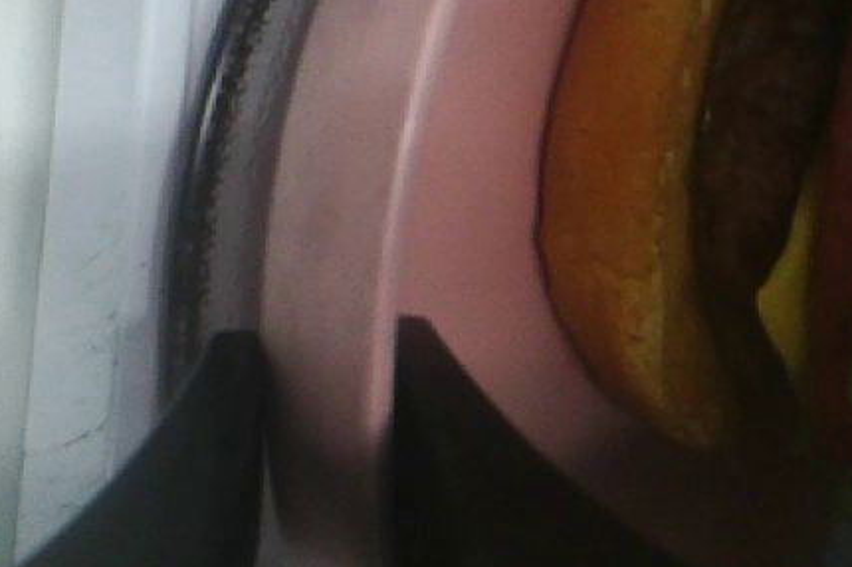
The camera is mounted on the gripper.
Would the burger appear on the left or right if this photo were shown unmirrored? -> Right.
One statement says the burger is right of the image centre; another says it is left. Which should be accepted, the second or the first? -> The first.
